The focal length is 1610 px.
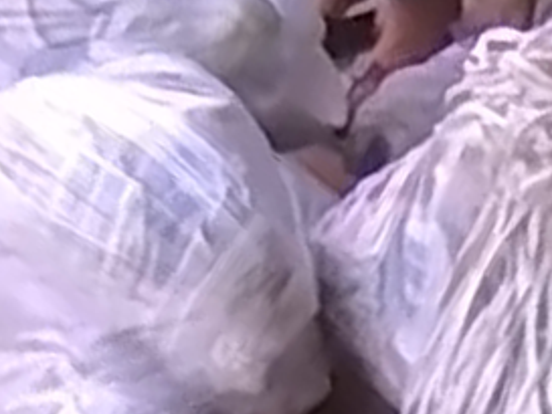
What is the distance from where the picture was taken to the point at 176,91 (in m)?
1.505

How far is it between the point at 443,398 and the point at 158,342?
23.6 centimetres

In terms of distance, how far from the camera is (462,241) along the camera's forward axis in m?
1.380

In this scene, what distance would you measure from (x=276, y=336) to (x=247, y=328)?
2.8 cm

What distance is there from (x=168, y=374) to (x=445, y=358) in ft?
0.739

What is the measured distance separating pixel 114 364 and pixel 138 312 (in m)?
0.048

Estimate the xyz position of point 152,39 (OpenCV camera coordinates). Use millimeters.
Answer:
(-129, -176, 1694)

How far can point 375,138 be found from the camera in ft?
6.247

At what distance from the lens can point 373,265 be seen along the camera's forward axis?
4.604ft

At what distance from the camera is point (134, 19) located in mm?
1703

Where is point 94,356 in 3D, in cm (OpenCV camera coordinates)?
(-15.1, 12.5, 133.7)

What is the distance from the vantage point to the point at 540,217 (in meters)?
1.314

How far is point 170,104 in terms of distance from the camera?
4.825 feet

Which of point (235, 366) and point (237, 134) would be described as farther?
point (237, 134)

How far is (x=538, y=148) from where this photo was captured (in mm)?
1325

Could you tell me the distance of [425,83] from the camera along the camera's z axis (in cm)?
187.0

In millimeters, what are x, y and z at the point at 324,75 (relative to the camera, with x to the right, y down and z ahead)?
(56, -151, 1850)

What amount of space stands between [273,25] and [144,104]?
0.916 feet

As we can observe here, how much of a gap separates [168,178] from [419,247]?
0.229m
